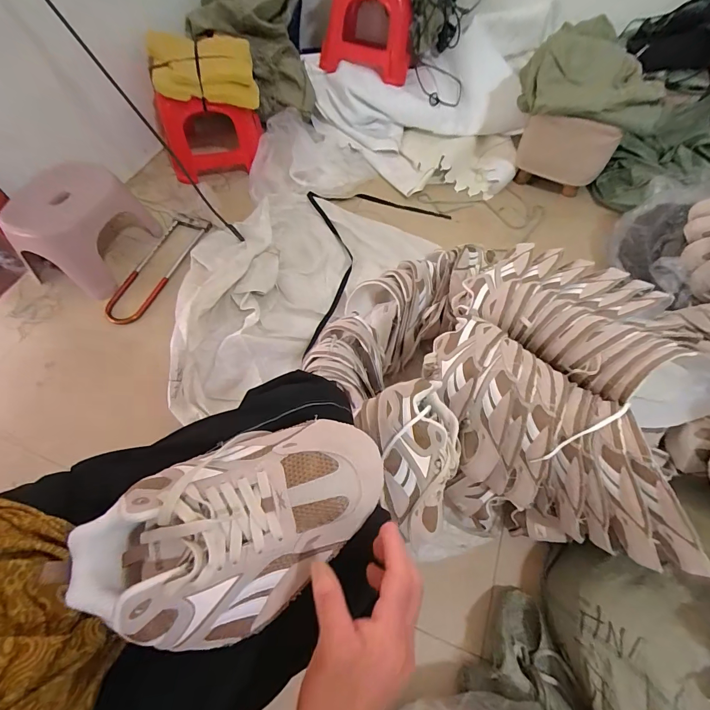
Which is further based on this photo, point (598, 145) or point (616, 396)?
point (598, 145)

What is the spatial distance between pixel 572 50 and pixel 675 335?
0.929 metres

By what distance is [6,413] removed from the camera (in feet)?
2.606

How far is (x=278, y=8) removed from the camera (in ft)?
3.983

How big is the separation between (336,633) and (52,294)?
116.4 cm

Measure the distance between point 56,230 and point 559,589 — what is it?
1.282 m

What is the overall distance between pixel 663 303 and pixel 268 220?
934 millimetres

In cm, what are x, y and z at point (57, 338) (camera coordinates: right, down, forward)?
(-76.8, -4.2, 93.8)

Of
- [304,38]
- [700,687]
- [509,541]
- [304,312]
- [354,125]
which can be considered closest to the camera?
[700,687]

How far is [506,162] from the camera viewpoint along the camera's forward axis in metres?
1.304

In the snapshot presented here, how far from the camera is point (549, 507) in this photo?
1.948ft

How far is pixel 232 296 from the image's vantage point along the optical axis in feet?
3.029

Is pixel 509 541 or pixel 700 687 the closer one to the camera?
pixel 700 687

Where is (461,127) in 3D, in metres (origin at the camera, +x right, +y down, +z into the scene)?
(0.396, -0.843, 1.349)

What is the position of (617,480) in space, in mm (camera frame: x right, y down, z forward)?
(369, 176, 510)

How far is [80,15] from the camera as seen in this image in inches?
37.59

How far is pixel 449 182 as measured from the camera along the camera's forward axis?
1.274m

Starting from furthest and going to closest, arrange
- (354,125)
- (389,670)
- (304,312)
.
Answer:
(354,125) > (304,312) > (389,670)

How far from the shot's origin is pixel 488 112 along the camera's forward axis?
129.4 cm

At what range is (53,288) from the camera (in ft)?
3.265

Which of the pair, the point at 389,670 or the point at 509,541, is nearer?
the point at 389,670

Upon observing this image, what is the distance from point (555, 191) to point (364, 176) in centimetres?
66.4

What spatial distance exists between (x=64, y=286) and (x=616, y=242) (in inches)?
61.60
